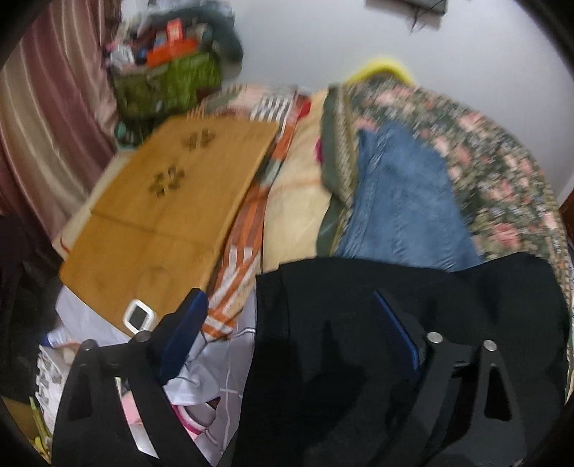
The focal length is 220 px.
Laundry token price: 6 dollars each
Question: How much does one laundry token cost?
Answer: 6 dollars

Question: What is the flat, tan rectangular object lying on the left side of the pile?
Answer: It looks like a flat wooden board.

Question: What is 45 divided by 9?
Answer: 5

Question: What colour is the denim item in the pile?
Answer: Blue

Question: What's the distance to the flat wooden board at (x=161, y=201) from the camera position?
Answer: 331 millimeters

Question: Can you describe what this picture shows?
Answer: A robot gripper's black fingers reach toward a messy pile of clothes and fabrics with a flat board lying on it.

Question: Compared to the point at (x=252, y=95), how much farther from the lens is the spot at (x=169, y=86)?
Answer: 180 millimeters

